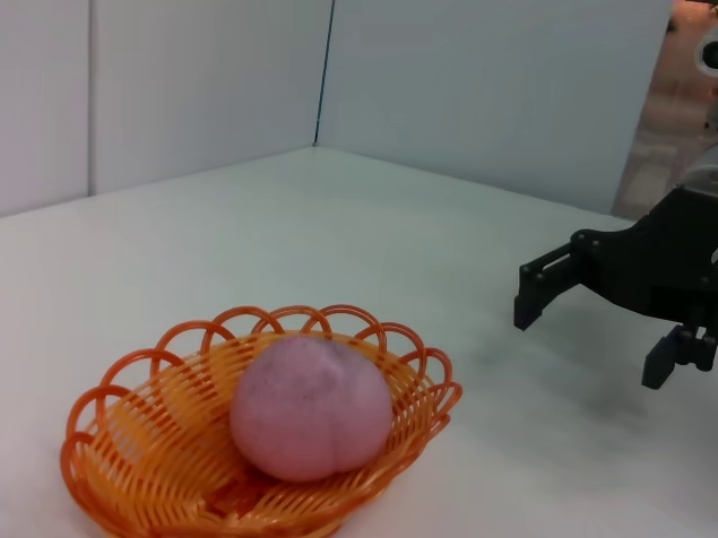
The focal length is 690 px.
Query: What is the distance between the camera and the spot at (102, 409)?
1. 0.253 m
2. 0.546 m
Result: 1
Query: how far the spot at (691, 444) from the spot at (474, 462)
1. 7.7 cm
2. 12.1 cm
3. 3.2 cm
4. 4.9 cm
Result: 2
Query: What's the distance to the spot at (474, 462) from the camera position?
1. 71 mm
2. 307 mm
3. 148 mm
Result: 2
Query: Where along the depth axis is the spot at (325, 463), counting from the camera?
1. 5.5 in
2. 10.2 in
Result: 2
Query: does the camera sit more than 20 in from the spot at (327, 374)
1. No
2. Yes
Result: 1
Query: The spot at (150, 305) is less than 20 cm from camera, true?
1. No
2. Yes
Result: 1
